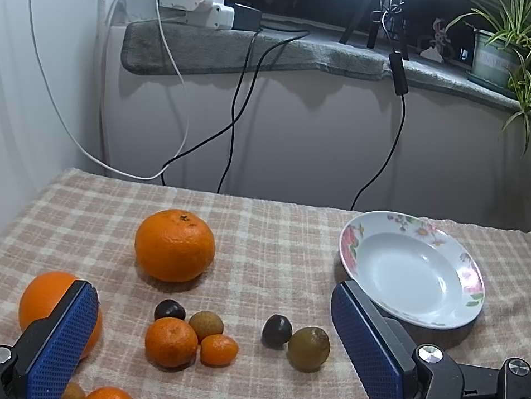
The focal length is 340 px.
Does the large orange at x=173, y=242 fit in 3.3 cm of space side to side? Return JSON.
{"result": false}
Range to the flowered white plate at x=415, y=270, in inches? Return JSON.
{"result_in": 13.3}
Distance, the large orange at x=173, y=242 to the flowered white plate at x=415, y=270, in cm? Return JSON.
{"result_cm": 27.2}
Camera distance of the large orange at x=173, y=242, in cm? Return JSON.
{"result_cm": 29.2}
